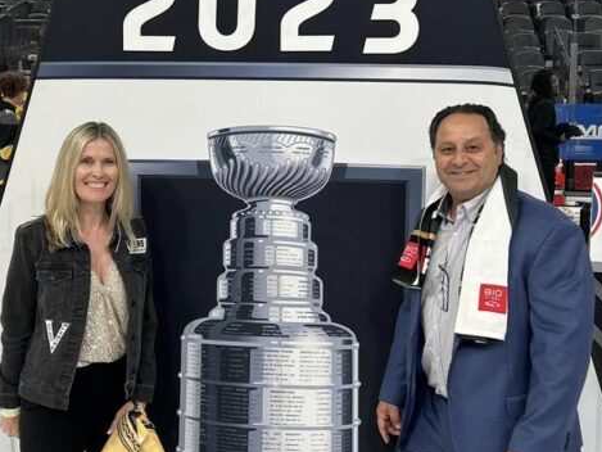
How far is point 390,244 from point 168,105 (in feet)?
2.48

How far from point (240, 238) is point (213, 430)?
22.5 inches

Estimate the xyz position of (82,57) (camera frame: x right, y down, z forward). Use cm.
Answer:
(-64, -50, 293)

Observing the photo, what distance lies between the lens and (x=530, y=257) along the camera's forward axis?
2.32m

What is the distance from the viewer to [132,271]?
101 inches

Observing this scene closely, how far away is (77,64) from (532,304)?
1.48 m

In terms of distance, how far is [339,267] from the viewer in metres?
2.92

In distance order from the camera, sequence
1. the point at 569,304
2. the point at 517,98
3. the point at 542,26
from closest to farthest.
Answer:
the point at 569,304 → the point at 517,98 → the point at 542,26

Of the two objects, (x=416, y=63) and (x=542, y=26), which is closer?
(x=416, y=63)

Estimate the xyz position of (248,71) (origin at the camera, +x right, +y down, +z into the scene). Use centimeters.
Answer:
(-15, -44, 288)

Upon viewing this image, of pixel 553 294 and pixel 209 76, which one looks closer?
pixel 553 294

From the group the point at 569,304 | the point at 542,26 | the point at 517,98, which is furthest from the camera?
the point at 542,26

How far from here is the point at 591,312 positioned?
7.65 feet

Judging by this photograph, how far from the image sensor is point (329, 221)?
292 cm

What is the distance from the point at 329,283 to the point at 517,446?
0.83 m

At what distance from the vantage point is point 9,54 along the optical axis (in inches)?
415

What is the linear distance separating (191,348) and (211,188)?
471mm

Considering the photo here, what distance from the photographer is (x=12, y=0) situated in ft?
42.4

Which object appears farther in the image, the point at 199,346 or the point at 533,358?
the point at 199,346

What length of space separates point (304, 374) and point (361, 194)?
1.77ft

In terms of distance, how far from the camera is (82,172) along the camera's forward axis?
249cm

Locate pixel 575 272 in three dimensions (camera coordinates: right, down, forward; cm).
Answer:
(62, 10, 232)

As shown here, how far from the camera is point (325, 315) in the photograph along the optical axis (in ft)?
9.59
